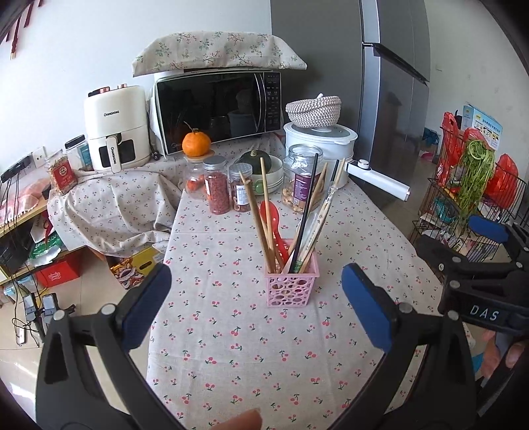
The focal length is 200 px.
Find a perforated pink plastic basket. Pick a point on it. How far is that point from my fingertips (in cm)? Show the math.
Where the fingertips would meet: at (255, 260), depth ≈ 13.1 cm
Perforated pink plastic basket: at (287, 290), depth ≈ 28.7 cm
Forward = object depth − fingertip depth = 28.7 − 13.1 = 15.6 cm
Right of the fingertips ≈ 4.8 cm
Down from the fingertips ≈ 8.9 cm
Distance = √(forward² + right² + down²) = √(15.6² + 4.8² + 8.9²) = 18.6 cm
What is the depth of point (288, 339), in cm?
26.6
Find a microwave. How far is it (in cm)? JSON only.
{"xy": [228, 103], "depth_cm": 61.0}
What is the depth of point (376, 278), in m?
0.343
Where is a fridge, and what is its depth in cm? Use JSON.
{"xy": [364, 53], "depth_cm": 46.7}
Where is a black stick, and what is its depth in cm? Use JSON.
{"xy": [307, 206], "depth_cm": 29.2}
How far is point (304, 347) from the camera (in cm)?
25.2
